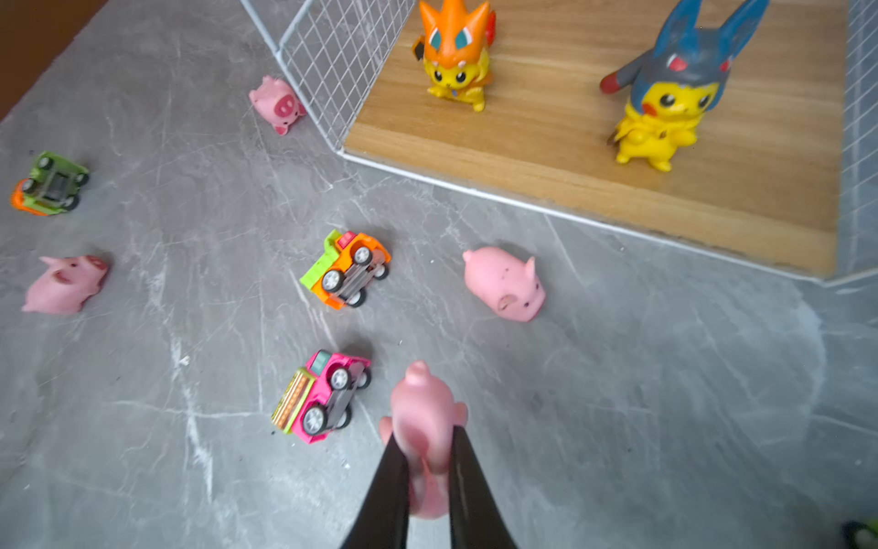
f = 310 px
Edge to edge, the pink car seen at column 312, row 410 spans 3.6 cm.
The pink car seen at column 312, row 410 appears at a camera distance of 15.8 cm.
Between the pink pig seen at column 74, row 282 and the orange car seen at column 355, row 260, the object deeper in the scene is the pink pig.
